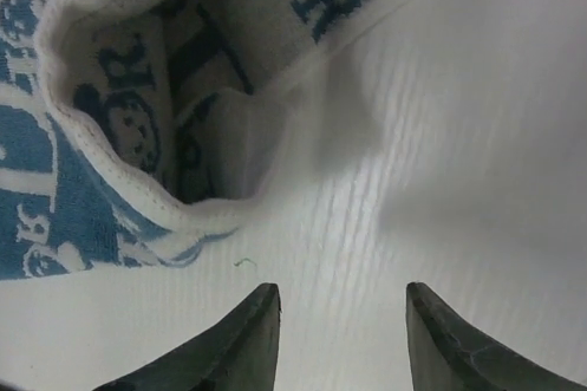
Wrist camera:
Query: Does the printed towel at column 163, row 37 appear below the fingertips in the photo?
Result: no
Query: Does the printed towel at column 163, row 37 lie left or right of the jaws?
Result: left
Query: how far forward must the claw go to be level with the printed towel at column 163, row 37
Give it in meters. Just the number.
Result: 0.098
